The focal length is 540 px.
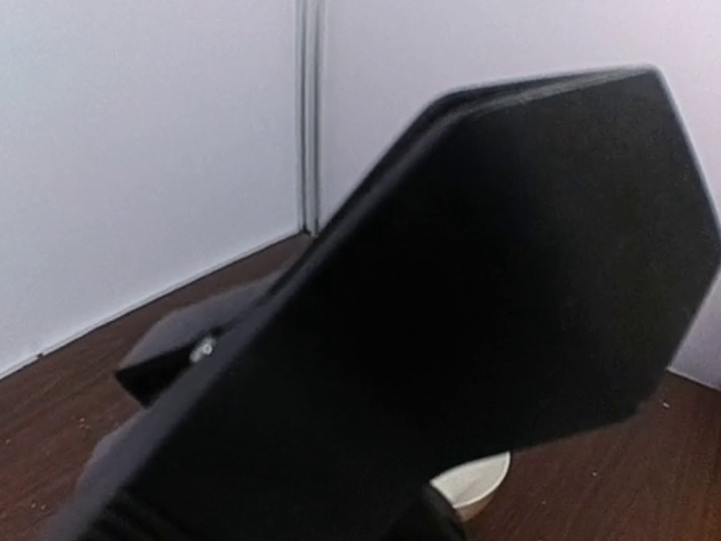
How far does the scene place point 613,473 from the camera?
415 mm

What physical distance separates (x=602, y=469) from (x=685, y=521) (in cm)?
9.0

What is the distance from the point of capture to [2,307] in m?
0.533

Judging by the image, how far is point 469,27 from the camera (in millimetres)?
645

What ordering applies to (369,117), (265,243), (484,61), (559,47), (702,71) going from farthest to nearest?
1. (265,243)
2. (369,117)
3. (484,61)
4. (559,47)
5. (702,71)

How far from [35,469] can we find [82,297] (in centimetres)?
26.3

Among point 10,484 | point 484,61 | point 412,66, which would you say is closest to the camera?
point 10,484

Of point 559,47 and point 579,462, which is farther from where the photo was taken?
point 559,47

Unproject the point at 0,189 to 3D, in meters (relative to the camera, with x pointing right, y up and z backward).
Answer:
(-0.398, 0.096, -0.502)

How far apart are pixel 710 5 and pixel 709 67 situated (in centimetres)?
7.1

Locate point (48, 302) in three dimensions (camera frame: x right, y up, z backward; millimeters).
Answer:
(-382, -33, -583)

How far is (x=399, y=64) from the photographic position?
0.730 metres

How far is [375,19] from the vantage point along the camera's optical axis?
2.392ft

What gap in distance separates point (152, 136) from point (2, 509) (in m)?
0.470

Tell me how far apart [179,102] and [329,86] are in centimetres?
25.7

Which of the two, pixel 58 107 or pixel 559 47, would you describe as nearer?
pixel 58 107

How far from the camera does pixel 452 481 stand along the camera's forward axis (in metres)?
0.393

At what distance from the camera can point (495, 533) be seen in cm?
36.7

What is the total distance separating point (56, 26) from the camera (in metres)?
0.499

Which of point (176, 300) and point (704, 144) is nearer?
point (704, 144)

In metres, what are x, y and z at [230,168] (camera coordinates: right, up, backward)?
(-0.191, 0.150, -0.766)

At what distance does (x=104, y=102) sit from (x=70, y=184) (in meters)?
0.104

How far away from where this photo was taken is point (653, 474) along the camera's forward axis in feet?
1.347
